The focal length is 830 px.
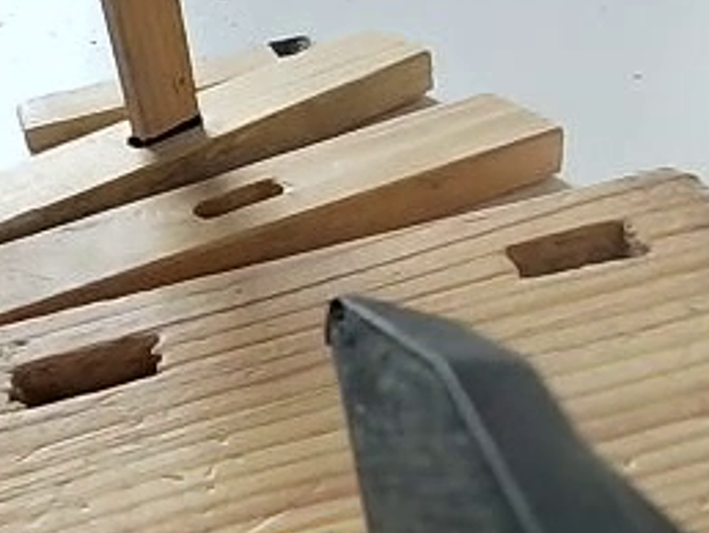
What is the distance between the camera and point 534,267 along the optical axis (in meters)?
0.237

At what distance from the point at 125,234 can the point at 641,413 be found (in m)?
0.137

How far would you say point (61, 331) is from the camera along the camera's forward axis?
20.1 centimetres

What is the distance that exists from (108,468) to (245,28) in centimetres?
26.9

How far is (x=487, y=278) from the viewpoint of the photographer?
222 millimetres

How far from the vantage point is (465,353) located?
0.082 m

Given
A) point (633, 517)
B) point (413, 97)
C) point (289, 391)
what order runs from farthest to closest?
point (413, 97) > point (289, 391) > point (633, 517)

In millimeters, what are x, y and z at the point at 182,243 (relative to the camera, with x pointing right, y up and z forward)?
(-48, 7, 231)

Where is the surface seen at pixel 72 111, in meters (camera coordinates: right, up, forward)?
(-0.113, 0.064, 0.325)

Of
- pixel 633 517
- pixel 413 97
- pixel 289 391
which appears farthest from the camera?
pixel 413 97

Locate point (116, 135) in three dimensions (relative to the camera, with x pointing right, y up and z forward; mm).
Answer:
(-84, 47, 286)

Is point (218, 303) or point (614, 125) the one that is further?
point (614, 125)

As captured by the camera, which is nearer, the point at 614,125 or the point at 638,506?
the point at 638,506

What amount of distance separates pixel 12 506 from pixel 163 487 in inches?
1.25

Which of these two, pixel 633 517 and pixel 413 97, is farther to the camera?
pixel 413 97

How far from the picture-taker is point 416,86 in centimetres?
31.6

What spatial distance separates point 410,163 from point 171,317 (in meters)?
0.091

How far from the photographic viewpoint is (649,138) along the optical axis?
322 millimetres

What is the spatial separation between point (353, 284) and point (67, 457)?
84 millimetres

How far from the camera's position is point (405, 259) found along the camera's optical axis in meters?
0.226

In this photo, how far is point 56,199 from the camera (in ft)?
0.842

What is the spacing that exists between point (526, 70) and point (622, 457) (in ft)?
0.694

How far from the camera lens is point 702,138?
323mm
